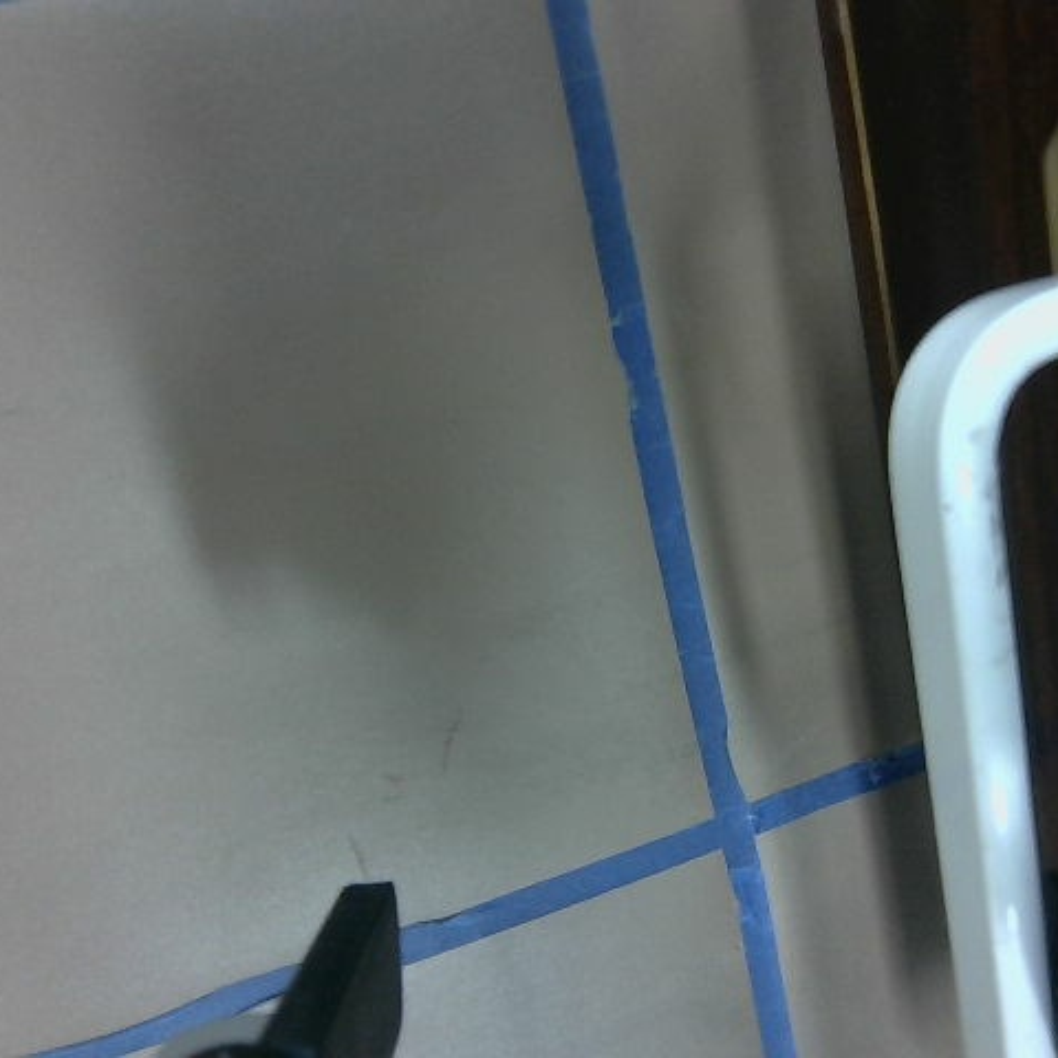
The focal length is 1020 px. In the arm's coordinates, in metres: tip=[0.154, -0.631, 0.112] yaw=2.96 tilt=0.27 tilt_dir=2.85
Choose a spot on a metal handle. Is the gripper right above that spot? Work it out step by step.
Metal handle: pixel (973, 664)
Going straight down, the gripper lands at: (557, 691)
Gap right in the picture ≈ 0.036 m
Gap up in the picture ≈ 0.039 m
Picture right, in the arm's axes = (cos(yaw), sin(yaw)) = (cos(2.96), sin(2.96)) = (-0.984, 0.181)
Picture up, in the arm's axes = (-sin(yaw), cos(yaw)) = (-0.181, -0.984)
Move = gap right × picture right + gap up × picture up = 0.036 × (-0.984, 0.181) + 0.039 × (-0.181, -0.984) = (-0.042, -0.032) m
Goal = tip + move = (0.154, -0.631) + (-0.042, -0.032) = (0.112, -0.663) m
Distance to move = √((-0.042)² + (-0.032)²) = 0.053 m
Lined up (within 0.02 m)? 0.053 ≥ 0.02, so no
